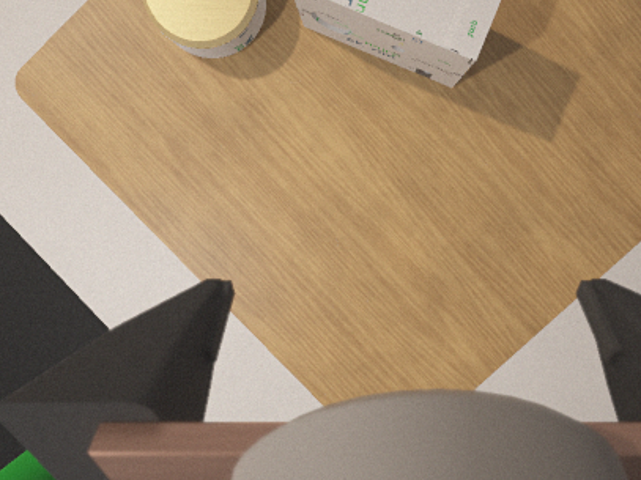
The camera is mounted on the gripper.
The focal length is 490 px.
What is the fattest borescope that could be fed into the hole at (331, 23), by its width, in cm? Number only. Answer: 3
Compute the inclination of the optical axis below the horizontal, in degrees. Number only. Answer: 82
